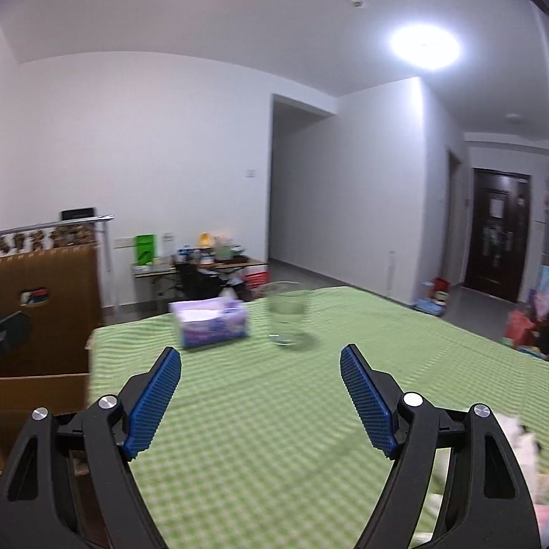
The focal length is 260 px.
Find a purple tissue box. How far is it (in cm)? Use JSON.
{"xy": [213, 323], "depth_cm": 47.8}
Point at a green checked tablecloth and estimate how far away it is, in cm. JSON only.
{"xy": [263, 422], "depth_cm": 30.0}
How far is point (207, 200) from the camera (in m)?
2.569
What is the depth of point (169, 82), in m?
1.977
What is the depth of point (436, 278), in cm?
274.4
